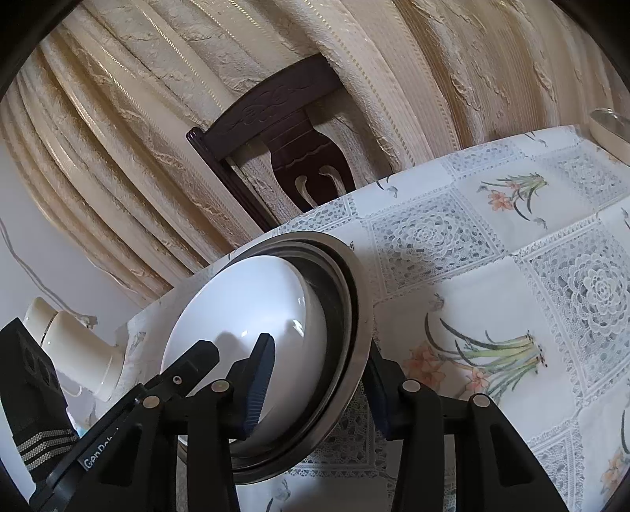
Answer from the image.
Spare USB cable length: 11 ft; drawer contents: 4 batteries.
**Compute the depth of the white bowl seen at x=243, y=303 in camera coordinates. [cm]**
Approximately 15.6 centimetres

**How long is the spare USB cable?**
The spare USB cable is 11 ft long.

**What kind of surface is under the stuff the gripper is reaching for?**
Table with a floral, lace-patterned cloth

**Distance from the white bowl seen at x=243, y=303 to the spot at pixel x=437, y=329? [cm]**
Approximately 12.2 centimetres

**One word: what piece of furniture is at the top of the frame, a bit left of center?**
Chair

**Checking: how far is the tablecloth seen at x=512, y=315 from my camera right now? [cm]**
Approximately 10.0 centimetres

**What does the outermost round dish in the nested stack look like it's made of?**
Shiny metal, likely steel

